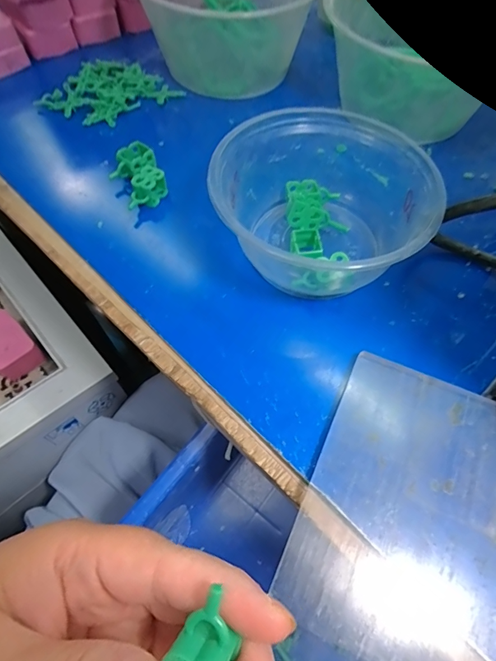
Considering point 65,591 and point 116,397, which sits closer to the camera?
point 65,591

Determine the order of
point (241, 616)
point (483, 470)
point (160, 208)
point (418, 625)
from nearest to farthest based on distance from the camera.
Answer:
1. point (241, 616)
2. point (418, 625)
3. point (483, 470)
4. point (160, 208)

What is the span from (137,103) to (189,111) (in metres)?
0.046

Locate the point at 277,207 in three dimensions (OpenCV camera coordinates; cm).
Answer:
(2.3, -9.0, 29.6)

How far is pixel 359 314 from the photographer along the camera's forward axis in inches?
9.93

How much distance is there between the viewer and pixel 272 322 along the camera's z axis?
9.87 inches

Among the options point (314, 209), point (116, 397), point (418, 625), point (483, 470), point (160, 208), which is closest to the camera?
point (418, 625)

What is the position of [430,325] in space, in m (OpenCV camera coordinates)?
(0.118, -0.003, 0.249)

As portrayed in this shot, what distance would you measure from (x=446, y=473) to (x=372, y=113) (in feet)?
0.968

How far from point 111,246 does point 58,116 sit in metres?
0.166

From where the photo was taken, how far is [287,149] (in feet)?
0.911

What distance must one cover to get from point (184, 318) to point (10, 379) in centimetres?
29.1

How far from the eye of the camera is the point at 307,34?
43.7 centimetres

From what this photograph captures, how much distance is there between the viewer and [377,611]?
16.9 cm

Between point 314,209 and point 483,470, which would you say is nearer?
point 483,470

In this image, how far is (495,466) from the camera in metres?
0.197

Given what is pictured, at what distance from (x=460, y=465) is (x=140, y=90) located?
39.5cm

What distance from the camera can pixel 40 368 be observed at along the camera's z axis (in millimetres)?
457

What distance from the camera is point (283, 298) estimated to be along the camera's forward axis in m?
0.261

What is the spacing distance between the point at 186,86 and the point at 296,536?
389 mm

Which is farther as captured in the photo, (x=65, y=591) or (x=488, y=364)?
(x=488, y=364)

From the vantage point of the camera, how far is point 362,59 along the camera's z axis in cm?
33.0

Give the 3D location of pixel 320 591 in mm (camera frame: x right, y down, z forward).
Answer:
(33, 119, 173)
